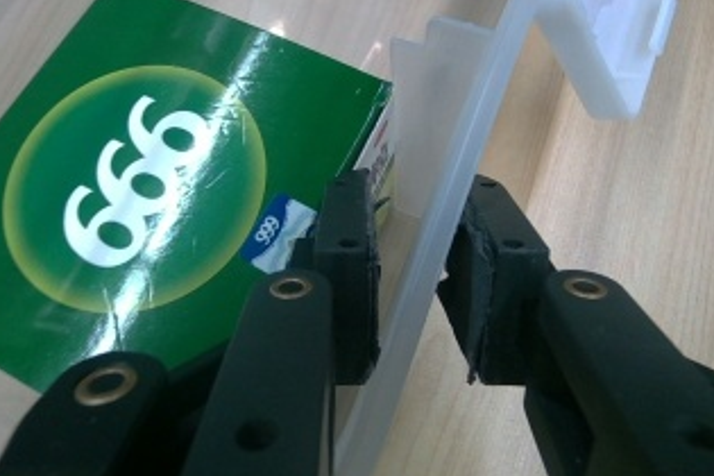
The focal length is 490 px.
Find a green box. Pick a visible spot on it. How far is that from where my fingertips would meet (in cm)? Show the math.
Where the fingertips would meet: at (423, 254), depth ≈ 11.2 cm
Green box: at (182, 125), depth ≈ 10.2 cm
Forward = object depth − fingertip depth = 10.2 − 11.2 = -1.0 cm
Right of the fingertips ≈ -5.1 cm
Down from the fingertips ≈ -2.7 cm
Straight-line distance = √(forward² + right² + down²) = √((-1.0)² + (-5.1)² + (-2.7)²) = 5.9 cm
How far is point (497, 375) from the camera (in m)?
0.082
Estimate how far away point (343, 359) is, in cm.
7.8
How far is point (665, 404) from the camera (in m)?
0.052
